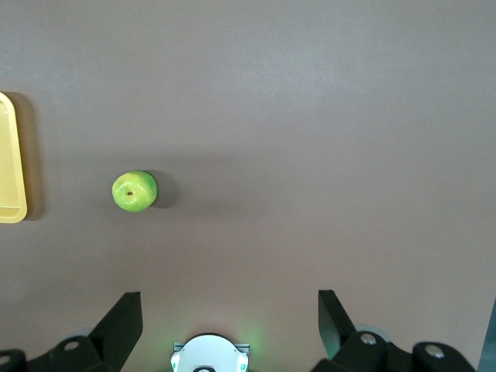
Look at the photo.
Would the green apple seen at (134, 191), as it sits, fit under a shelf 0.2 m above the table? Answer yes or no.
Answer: yes
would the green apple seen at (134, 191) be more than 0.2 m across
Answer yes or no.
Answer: no
